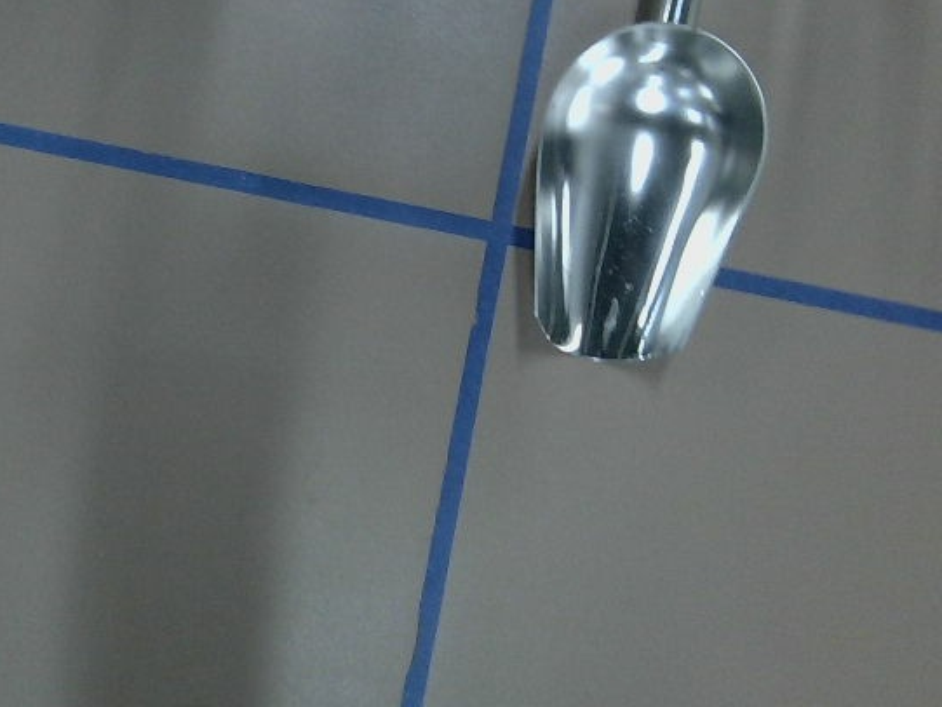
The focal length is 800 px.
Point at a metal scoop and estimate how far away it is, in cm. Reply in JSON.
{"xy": [653, 124], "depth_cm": 34.4}
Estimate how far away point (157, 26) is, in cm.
38.1
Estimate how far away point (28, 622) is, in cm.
36.4
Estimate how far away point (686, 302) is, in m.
0.35
